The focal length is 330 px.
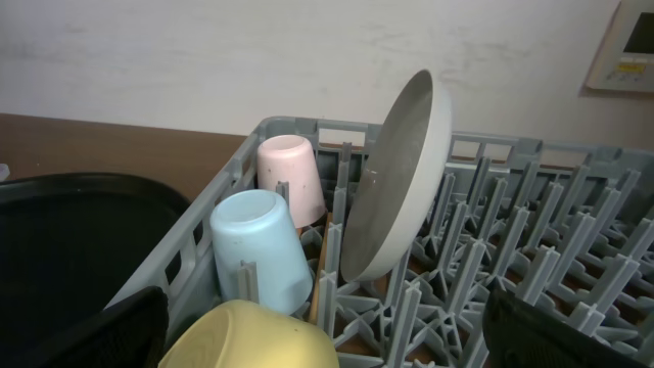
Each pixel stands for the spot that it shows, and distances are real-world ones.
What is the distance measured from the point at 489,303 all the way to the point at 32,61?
847mm

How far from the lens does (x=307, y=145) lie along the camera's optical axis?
35.5cm

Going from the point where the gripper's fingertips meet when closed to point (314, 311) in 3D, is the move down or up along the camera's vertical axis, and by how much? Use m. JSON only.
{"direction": "down", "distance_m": 0.068}

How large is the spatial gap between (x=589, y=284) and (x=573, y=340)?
1.137ft

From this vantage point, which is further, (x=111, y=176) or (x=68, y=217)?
(x=111, y=176)

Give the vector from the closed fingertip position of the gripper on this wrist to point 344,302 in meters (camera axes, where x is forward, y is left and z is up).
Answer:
(0.192, -0.018, -0.068)

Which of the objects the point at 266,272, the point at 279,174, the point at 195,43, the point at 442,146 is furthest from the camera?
the point at 195,43

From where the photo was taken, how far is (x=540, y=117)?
55.7cm

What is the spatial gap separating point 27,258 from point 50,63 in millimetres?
474

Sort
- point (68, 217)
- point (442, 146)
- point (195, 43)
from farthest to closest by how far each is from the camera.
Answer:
point (195, 43) > point (68, 217) > point (442, 146)

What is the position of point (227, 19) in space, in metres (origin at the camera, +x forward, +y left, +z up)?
(0.546, 0.160, 0.270)

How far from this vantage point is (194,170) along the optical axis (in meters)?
0.514

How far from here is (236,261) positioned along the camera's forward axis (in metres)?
0.232

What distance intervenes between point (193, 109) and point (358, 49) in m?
0.329

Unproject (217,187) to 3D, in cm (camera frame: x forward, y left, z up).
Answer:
(28.3, 9.1, -0.4)

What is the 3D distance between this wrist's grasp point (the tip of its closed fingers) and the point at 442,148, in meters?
0.135

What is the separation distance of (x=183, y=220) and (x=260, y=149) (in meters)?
0.132

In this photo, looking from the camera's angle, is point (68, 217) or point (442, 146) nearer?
point (442, 146)

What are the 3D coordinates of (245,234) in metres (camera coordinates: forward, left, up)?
(0.226, 0.053, -0.035)

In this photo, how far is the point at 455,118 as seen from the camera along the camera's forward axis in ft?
1.898

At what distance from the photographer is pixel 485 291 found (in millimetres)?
302

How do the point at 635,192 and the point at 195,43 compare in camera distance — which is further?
the point at 195,43

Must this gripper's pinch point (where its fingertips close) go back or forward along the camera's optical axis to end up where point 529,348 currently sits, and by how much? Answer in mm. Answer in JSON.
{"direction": "back", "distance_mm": 21}

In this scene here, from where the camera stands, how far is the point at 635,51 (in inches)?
18.92

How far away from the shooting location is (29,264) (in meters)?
0.324

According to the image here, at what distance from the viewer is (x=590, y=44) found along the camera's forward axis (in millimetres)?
491

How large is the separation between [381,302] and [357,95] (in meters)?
0.390
